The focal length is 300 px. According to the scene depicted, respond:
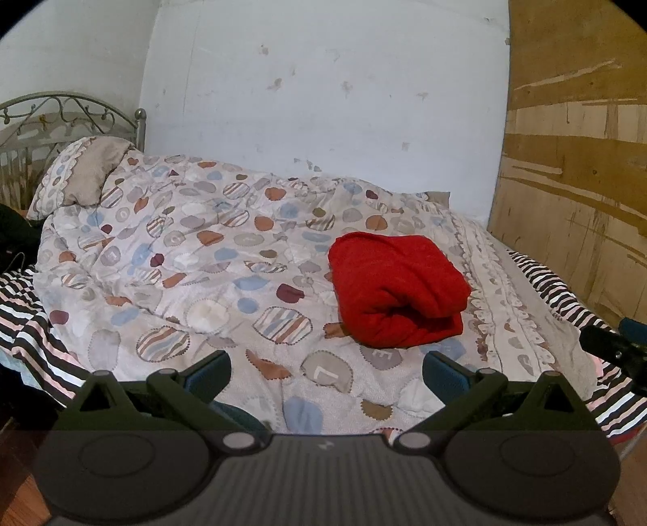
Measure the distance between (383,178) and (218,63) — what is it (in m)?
1.26

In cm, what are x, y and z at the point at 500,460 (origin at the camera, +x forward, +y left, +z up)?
(4.5, -3.5, -3.7)

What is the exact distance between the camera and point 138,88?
139.4cm

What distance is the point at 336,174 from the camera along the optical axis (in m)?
1.65

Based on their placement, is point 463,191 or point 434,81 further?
point 463,191

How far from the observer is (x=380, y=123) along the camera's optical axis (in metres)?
1.51

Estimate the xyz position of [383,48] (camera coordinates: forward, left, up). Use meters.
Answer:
(1.312, -0.326, 1.322)

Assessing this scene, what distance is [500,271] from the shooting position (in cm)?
66.6

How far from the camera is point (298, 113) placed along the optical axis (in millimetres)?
1519

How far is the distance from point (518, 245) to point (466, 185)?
19.94 inches

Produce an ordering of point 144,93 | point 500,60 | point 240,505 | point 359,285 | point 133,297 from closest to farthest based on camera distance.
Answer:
point 240,505
point 359,285
point 133,297
point 500,60
point 144,93

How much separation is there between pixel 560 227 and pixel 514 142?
662 mm

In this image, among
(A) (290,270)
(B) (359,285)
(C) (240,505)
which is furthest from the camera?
(A) (290,270)

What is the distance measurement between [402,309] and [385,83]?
1.56 meters

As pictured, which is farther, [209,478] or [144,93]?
[144,93]

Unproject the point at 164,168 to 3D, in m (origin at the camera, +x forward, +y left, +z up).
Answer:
(0.845, 0.541, 0.375)

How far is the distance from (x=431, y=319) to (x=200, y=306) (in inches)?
13.24

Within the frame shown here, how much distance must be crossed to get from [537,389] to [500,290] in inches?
23.08

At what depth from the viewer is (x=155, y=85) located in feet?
4.72

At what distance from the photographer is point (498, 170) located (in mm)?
1528

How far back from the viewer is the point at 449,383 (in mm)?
108

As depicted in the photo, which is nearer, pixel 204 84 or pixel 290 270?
pixel 290 270

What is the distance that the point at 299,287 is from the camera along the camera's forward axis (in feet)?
1.65
